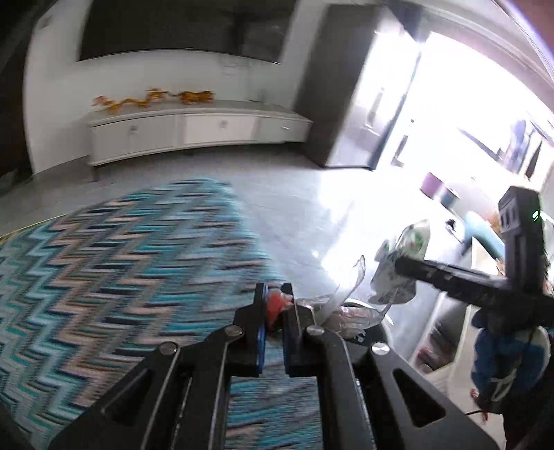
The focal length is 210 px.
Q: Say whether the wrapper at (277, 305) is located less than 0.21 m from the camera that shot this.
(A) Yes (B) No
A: A
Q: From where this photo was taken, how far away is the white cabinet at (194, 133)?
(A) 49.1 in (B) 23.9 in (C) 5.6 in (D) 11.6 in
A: A
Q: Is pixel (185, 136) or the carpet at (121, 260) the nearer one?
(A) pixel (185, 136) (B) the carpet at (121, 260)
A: B
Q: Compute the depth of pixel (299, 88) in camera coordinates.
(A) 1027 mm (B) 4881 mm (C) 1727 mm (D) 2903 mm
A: C
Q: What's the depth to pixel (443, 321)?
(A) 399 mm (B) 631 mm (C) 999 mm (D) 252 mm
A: B
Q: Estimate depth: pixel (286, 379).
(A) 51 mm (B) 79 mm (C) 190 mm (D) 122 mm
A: C
